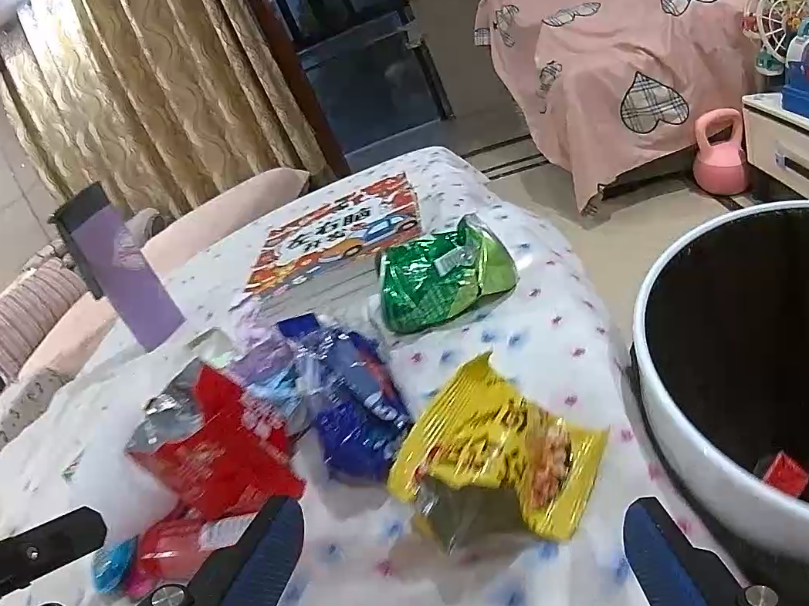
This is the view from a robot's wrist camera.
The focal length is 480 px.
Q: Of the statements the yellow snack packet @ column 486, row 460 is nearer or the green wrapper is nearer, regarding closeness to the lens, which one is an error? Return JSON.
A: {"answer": "the green wrapper is nearer"}
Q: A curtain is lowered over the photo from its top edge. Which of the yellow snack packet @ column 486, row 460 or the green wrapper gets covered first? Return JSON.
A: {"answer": "the green wrapper"}
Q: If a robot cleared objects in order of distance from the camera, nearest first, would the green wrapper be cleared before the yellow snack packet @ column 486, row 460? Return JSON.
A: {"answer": "no"}
